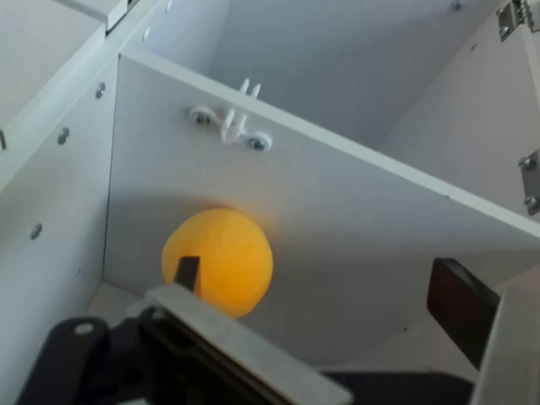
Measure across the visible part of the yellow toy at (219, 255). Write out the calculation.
Physical size ~ 6.4 cm
Opposite edges: (174, 231), (270, 283)
Size in pixels = sqrt((270 - 174)**2 + (283 - 231)**2) = 109 px
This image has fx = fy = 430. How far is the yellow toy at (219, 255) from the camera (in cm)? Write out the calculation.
Distance = focal length * physical size / size in pixels = 430 * 6.4 / 109 = 25.2 cm
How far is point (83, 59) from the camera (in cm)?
18.2
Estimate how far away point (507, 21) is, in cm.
37.5
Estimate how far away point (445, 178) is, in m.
0.356
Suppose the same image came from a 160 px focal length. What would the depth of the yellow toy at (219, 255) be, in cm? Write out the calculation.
Distance = focal length * physical size / size in pixels = 160 * 6.4 / 109 = 9.4 cm
